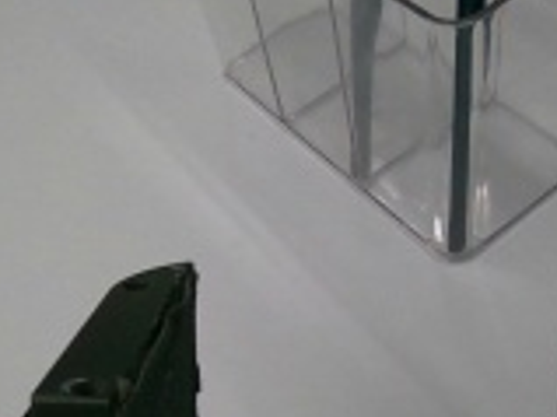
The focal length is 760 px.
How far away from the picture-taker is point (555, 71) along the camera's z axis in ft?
0.61

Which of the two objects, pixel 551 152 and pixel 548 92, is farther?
pixel 551 152

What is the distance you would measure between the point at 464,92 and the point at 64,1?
0.23m

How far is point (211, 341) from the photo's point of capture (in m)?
0.22

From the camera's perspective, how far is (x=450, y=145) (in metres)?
0.18

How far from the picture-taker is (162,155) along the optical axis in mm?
272

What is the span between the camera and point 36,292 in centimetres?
24.4

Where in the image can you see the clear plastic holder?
(425,89)

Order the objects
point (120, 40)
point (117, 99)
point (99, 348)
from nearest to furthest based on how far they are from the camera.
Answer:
point (99, 348)
point (117, 99)
point (120, 40)

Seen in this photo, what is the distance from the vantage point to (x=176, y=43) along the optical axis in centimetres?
31.0

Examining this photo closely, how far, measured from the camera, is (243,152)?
0.870ft

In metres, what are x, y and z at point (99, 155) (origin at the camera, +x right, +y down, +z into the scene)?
(-0.064, -0.018, 0.278)

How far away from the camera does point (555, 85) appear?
0.626 feet

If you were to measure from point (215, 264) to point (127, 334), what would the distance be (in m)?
0.16

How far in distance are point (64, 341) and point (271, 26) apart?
112 millimetres

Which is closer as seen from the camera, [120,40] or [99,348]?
[99,348]

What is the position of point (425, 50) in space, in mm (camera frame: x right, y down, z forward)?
(32, -34, 166)

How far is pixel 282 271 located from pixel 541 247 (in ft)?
0.25
